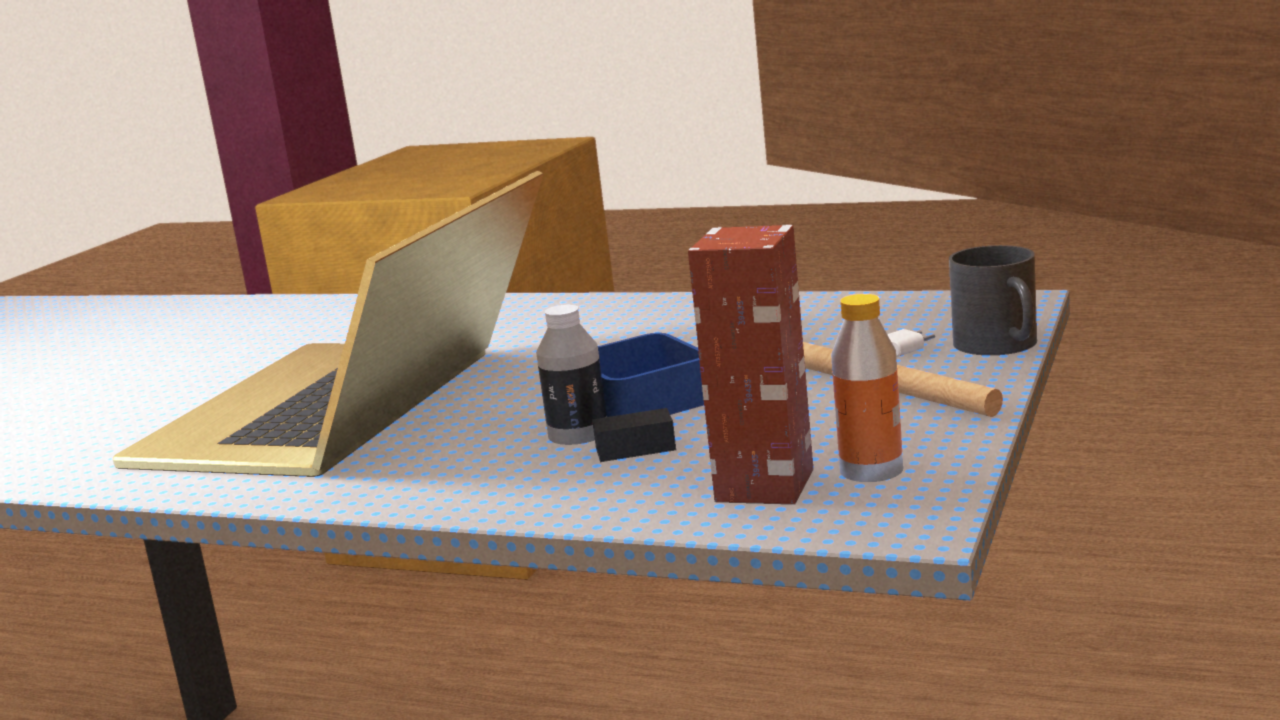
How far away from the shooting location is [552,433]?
1302mm

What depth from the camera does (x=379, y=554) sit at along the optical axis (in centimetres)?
118.2

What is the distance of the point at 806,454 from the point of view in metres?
1.152

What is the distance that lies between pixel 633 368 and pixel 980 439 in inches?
14.86

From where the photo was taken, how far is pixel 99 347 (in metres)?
1.803

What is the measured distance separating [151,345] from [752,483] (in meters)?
0.964

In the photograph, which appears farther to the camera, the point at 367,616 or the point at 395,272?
the point at 367,616

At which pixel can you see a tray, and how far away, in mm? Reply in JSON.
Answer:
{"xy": [654, 385], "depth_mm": 1323}

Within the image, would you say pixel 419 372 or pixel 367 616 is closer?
pixel 419 372

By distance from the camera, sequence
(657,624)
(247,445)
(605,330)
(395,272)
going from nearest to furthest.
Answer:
(395,272) < (247,445) < (605,330) < (657,624)

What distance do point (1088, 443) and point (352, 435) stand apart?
7.564ft

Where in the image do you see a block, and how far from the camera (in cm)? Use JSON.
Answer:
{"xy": [634, 435], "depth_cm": 124.3}

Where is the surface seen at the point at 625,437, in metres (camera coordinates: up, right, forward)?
(-0.067, -0.012, 1.243)

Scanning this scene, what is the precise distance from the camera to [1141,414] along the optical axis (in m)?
3.368

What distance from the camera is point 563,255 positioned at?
3.038 meters

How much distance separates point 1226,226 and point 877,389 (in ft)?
13.128

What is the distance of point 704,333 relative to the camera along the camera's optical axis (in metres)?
1.092

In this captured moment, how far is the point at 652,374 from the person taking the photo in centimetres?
132.0

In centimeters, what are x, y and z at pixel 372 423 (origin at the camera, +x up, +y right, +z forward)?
(-6.0, -25.1, 135.6)
